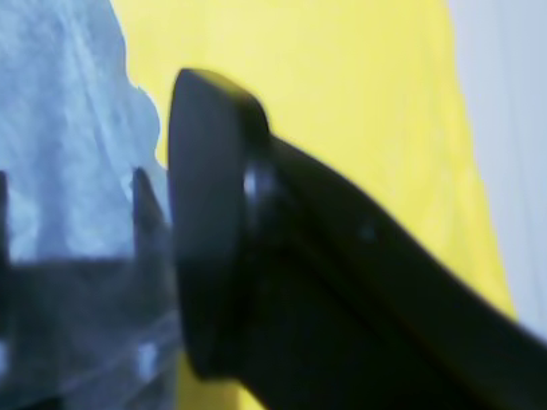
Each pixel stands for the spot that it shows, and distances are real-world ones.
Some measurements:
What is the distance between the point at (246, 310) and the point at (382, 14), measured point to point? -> My estimate is 221 mm.
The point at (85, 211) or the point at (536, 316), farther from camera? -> My answer is the point at (536, 316).
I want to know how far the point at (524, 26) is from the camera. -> About 340 mm.
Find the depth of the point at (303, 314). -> Looks like 87 mm.
